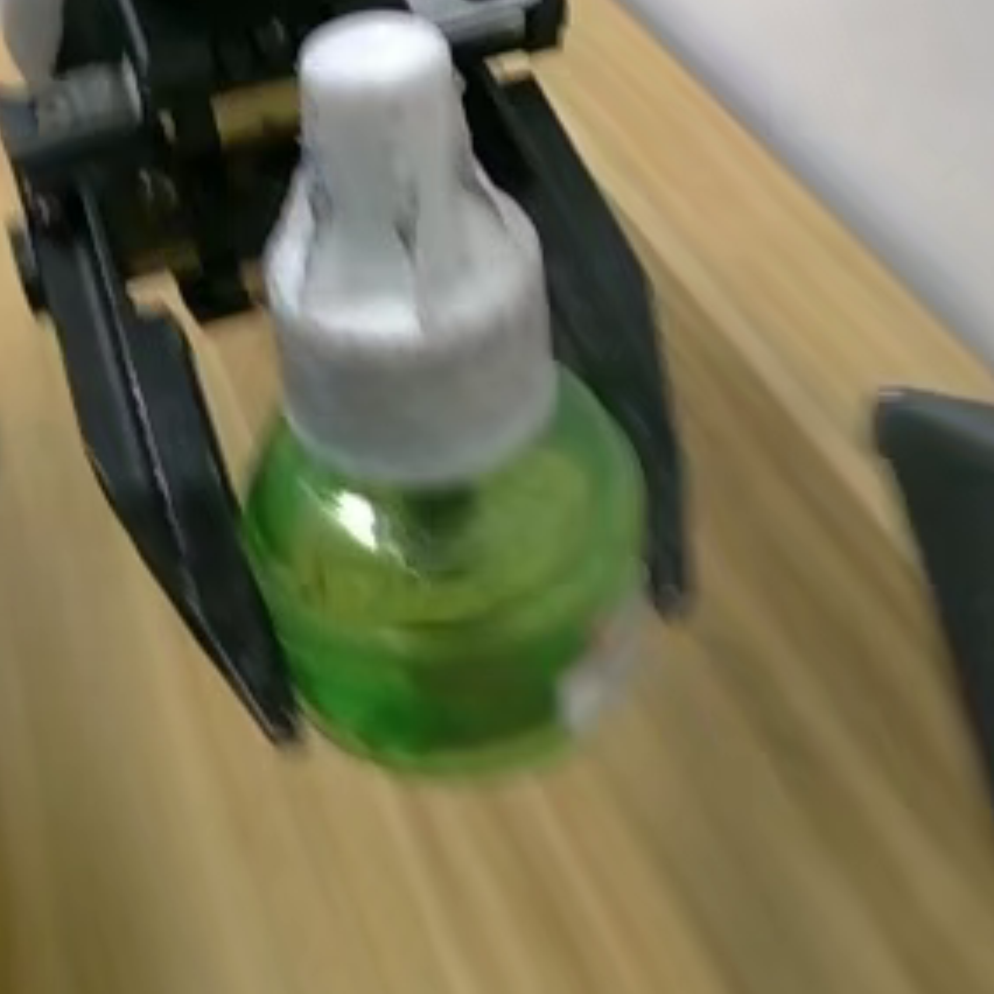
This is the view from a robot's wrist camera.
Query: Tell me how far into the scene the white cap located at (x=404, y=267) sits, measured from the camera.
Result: 121 mm
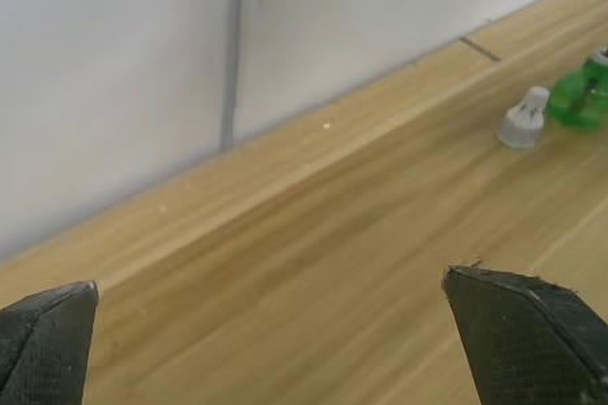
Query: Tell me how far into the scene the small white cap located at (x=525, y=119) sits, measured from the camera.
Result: 385 mm
